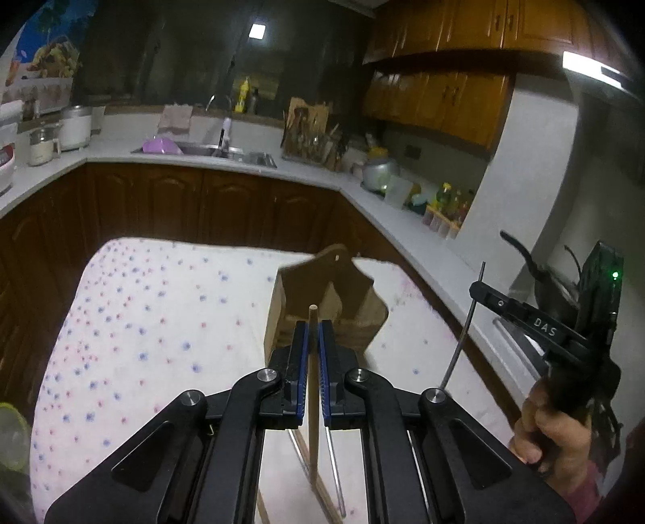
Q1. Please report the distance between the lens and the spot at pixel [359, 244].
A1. ~42.0 in.

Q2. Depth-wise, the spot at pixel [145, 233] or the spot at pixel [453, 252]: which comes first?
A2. The spot at pixel [453, 252].

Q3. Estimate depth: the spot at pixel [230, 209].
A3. ~48.0 in.

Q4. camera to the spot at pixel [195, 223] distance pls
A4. ~47.6 in.

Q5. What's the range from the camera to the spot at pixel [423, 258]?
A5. ~29.4 in.

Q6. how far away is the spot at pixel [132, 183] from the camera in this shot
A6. ~38.6 in.

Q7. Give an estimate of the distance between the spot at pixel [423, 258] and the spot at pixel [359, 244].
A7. ~14.2 in.

